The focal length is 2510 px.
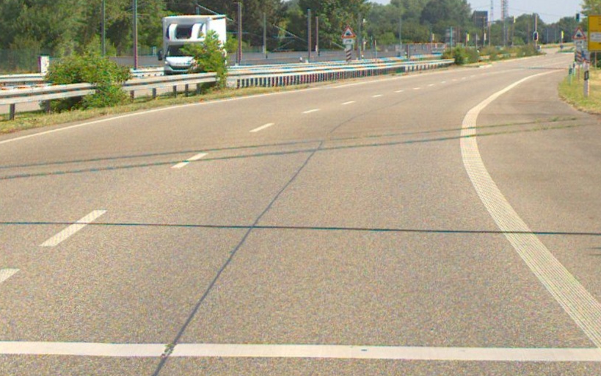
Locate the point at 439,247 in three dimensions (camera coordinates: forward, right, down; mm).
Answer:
(18895, 1049, 446)

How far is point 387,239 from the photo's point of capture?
64.5 feet

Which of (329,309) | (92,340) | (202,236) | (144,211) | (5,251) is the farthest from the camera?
(144,211)

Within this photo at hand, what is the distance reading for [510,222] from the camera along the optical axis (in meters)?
21.8

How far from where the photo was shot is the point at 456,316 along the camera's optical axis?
1438 cm

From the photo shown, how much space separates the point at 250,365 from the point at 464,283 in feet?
14.3

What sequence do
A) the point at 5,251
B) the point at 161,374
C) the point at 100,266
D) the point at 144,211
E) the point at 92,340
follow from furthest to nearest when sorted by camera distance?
1. the point at 144,211
2. the point at 5,251
3. the point at 100,266
4. the point at 92,340
5. the point at 161,374

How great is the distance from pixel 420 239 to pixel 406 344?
6.67 meters

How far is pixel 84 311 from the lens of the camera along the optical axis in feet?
47.3

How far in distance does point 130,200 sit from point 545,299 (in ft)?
31.7

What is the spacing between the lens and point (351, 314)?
14.3 metres

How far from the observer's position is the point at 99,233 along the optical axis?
66.1 feet

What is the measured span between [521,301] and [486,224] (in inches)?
244

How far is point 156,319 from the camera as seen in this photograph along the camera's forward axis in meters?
14.0

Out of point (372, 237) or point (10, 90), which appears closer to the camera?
point (372, 237)

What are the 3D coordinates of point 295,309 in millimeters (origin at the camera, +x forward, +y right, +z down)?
(14618, -31, 700)

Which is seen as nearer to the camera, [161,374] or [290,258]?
[161,374]

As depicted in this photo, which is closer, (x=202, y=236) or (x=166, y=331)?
(x=166, y=331)

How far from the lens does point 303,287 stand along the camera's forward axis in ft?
52.3

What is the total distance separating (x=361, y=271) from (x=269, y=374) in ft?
17.4

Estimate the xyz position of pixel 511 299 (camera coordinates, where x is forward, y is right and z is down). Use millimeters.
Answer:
(15421, 1288, 673)

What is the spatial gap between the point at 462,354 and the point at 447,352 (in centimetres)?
13

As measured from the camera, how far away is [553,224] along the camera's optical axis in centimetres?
2138
